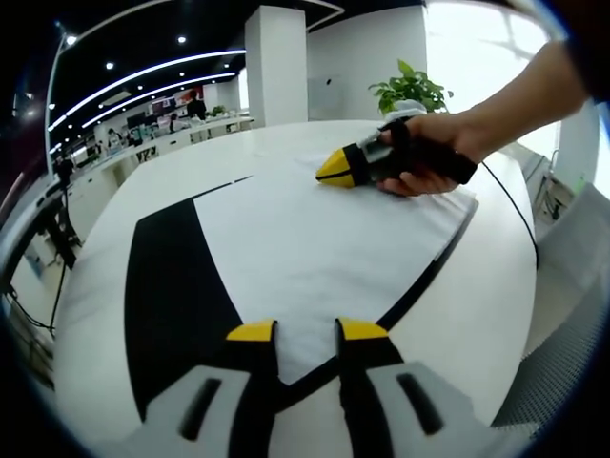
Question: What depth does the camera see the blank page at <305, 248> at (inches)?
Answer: About 7.1 in.

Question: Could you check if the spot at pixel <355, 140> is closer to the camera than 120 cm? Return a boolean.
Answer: True

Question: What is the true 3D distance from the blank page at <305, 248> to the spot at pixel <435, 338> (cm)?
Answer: About 13.3 cm.

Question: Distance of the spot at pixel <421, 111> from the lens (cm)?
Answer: About 21.7 cm.

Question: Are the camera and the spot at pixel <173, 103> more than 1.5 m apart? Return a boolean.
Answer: True

